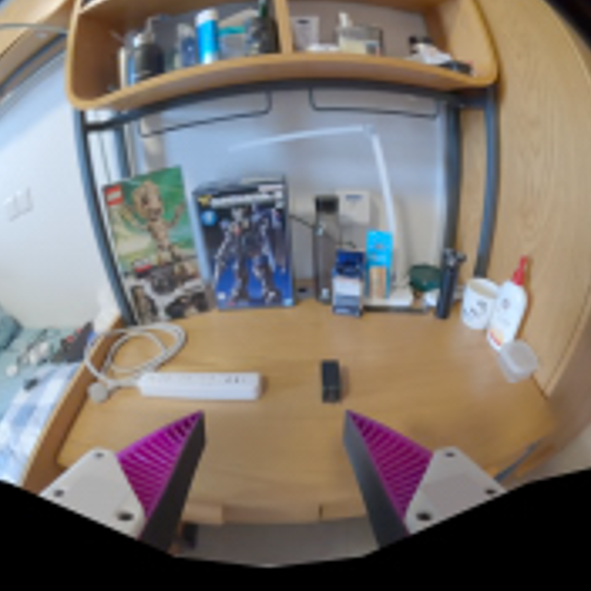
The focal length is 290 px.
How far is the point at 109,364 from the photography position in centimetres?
54.4

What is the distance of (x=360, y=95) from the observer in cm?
59.8

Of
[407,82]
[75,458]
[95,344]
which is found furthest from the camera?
[95,344]

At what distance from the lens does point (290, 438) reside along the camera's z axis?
40.4 cm

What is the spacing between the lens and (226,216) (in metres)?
0.58

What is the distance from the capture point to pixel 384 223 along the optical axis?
777 mm

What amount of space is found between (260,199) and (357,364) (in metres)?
0.37

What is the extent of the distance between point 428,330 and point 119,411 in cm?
65.0

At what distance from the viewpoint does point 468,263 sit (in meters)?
0.70

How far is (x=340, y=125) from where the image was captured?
64.9 centimetres

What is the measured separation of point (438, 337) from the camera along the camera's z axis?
57.6 centimetres

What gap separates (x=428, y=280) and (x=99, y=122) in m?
0.90

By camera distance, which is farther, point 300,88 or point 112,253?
point 112,253

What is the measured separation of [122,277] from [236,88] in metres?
0.50

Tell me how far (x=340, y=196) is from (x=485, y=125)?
41.5cm

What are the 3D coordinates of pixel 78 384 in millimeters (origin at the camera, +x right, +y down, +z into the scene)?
(-430, 179, 449)

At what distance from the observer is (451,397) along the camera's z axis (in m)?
0.43

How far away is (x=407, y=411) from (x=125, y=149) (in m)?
0.88

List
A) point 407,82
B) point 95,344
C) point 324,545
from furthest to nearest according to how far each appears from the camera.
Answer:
1. point 324,545
2. point 95,344
3. point 407,82

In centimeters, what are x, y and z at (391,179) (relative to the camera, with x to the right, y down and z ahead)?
(26.2, -30.9, 71.7)

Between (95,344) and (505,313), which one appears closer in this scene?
(505,313)

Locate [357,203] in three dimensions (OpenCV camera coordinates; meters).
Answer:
(0.158, -0.230, 0.698)

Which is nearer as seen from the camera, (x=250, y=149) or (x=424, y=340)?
(x=424, y=340)
